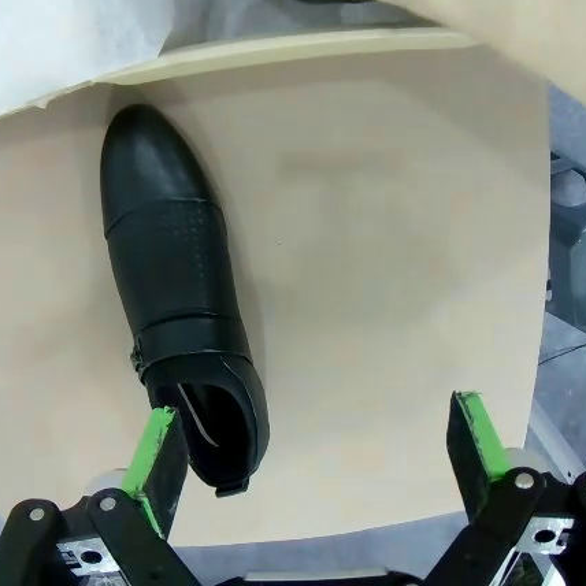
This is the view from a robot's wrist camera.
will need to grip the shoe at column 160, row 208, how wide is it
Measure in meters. roughly 0.074 m
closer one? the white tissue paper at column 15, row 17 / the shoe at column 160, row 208 the white tissue paper
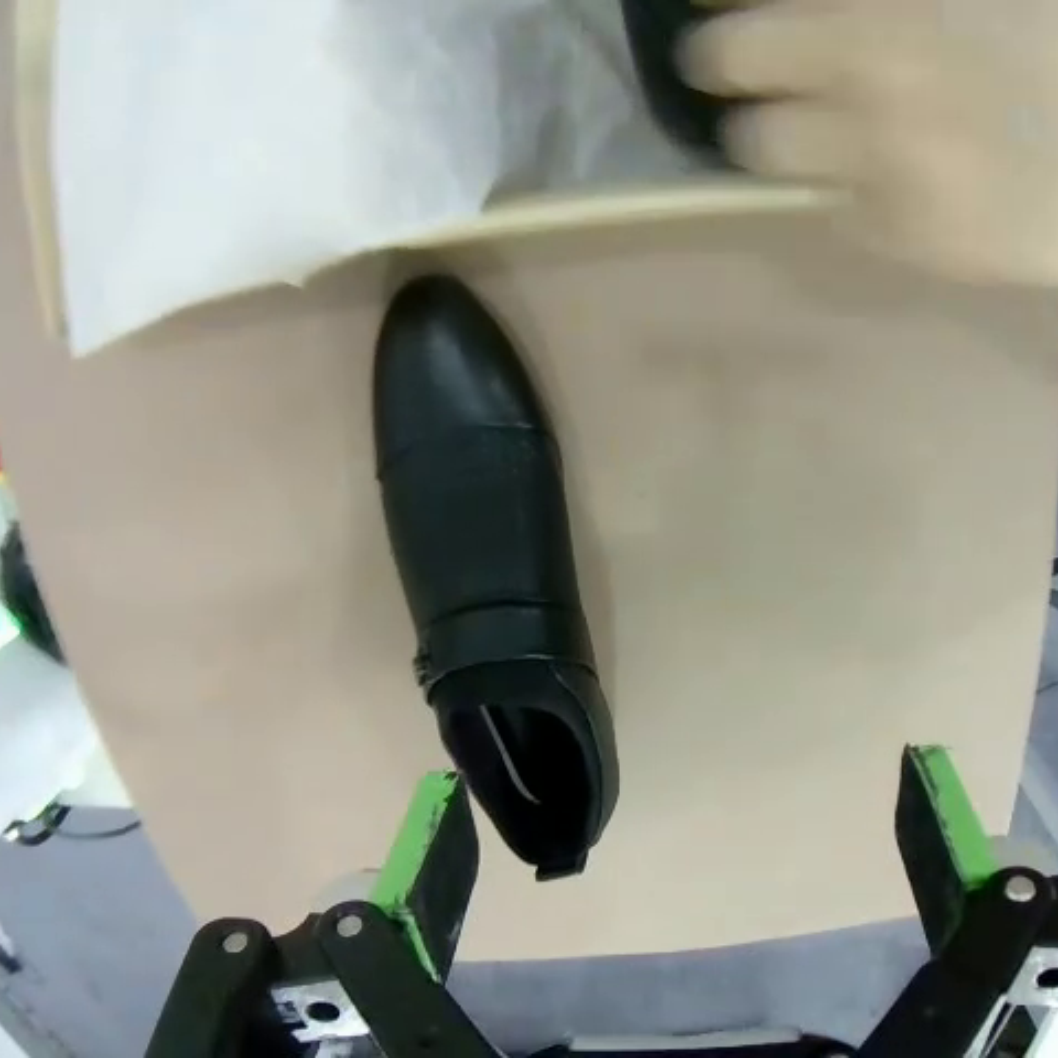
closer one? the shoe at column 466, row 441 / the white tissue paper the white tissue paper
